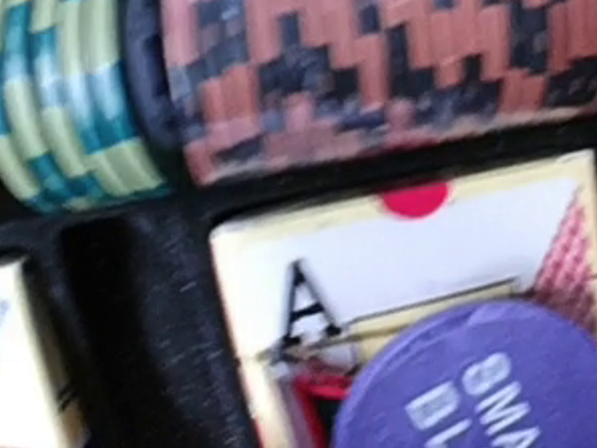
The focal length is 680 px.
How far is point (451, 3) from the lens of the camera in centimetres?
8.5

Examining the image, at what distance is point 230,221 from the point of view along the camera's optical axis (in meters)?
0.10

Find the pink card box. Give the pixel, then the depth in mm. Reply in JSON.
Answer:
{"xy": [437, 242], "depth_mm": 108}

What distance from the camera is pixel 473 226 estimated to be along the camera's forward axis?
10.8 centimetres

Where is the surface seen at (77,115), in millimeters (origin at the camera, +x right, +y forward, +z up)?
(-29, 84, 13)

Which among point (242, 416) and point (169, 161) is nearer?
point (169, 161)

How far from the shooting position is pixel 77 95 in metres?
0.08

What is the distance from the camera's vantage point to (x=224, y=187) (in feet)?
0.35

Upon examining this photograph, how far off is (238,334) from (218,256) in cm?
1.3

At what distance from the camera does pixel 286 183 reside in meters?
0.11

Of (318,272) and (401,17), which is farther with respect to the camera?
(318,272)

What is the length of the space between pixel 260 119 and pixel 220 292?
0.04 m

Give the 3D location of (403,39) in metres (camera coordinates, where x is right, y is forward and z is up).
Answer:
(0.013, 0.085, 0.024)

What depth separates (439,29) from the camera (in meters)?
0.09

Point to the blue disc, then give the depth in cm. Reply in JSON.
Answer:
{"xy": [473, 436], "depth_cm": 9.7}

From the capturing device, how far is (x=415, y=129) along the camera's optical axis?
0.10m
